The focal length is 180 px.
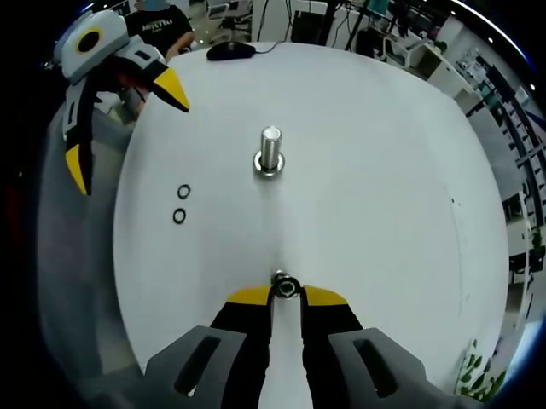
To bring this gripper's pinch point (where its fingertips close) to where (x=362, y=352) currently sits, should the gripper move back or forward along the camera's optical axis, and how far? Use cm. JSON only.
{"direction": "back", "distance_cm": 8.2}

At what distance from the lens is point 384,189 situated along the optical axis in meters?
0.22

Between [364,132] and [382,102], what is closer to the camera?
[364,132]

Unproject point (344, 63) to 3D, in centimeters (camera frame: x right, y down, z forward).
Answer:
(15.9, -35.6, 31.6)

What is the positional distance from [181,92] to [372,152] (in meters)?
0.25

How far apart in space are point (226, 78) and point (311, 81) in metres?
0.16

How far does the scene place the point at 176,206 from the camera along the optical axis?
18.9 cm

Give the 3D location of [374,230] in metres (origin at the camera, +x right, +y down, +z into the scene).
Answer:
(0.119, 0.027, 0.202)

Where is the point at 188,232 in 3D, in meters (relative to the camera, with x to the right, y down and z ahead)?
(-0.102, 0.026, 0.182)

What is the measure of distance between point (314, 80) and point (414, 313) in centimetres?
42.7

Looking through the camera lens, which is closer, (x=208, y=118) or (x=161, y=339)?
(x=161, y=339)

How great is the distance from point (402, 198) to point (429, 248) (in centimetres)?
9.5

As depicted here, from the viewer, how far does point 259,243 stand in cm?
18.7

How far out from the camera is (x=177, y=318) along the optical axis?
6.03 inches

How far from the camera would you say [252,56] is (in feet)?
0.95

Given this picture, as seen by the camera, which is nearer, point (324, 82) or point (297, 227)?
point (297, 227)

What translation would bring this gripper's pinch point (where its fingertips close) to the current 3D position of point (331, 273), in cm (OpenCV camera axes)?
(5.3, 0.9, 5.8)

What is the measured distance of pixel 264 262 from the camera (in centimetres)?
18.2

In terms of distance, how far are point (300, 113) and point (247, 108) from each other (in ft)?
0.26

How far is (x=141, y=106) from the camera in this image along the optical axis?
9.15 inches

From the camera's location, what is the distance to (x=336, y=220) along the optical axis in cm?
20.1

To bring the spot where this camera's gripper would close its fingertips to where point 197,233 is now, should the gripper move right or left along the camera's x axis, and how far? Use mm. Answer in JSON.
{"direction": "left", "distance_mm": 94}

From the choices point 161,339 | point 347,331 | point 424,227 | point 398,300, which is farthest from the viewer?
point 424,227

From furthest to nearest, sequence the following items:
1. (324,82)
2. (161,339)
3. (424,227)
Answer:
(324,82) > (424,227) > (161,339)

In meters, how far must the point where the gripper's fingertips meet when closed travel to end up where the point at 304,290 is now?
0.03

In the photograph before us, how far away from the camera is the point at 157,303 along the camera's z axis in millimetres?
154

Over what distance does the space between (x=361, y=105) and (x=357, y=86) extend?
67mm
